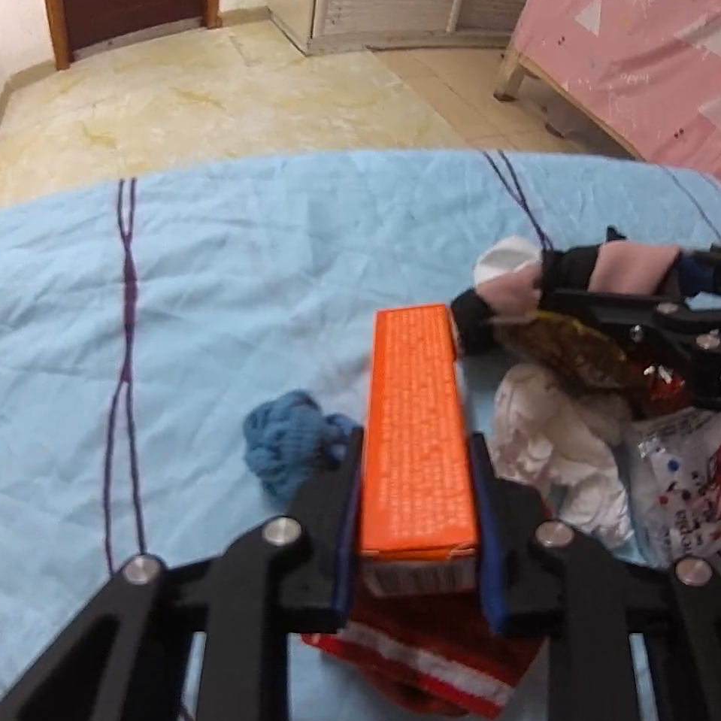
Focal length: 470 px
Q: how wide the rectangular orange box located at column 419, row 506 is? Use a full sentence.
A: The width across the rectangular orange box located at column 419, row 506 works out to 0.023 meters.
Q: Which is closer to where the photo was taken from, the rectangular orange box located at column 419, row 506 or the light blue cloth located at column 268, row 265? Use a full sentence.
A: For the rectangular orange box located at column 419, row 506 versus the light blue cloth located at column 268, row 265, closer to the camera is the rectangular orange box.
